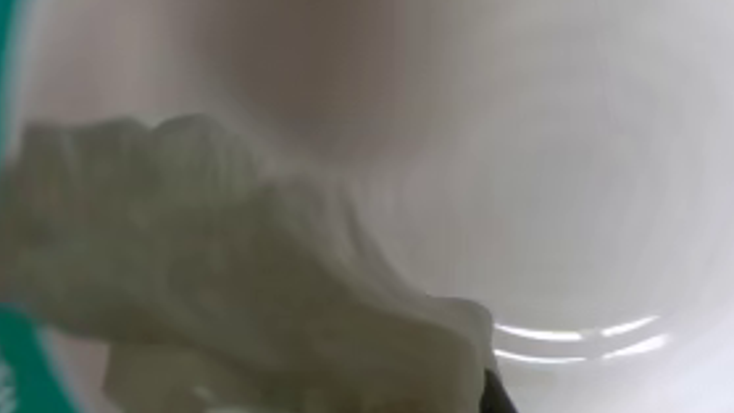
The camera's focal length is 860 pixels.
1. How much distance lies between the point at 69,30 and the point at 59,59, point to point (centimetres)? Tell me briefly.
~0.6 cm
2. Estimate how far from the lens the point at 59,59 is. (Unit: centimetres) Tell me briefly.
15.4 cm.
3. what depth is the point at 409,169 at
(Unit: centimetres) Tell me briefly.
15.6 cm.
